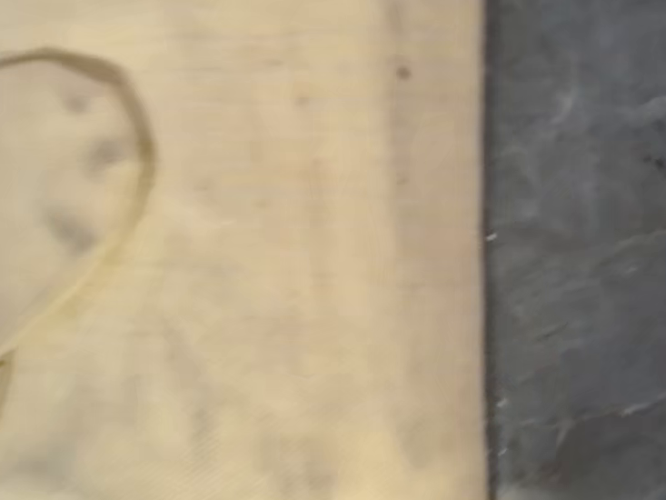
Tell me the distance between the camera and the surface at (x=550, y=314).
Answer:
10.1 centimetres
What's the depth of the surface at (x=639, y=404) in this frame?
Answer:
9.6 centimetres
distance camera the surface at (x=39, y=295)
Answer:
14.1 centimetres
What's the range from the camera to the surface at (x=204, y=143)?
Answer:
12.0 centimetres
Distance from the surface at (x=550, y=314) to the surface at (x=204, y=143)?
Answer:
6.8 centimetres
Straight-line distance, the surface at (x=19, y=61) to the surface at (x=244, y=340)?
Answer:
6.3 centimetres
How far does the surface at (x=244, y=340) lie from the point of view of this shot?
Answer:
12.5 centimetres
From the surface at (x=230, y=312), how far is the surface at (x=39, y=295)?
Answer:
4.2 centimetres
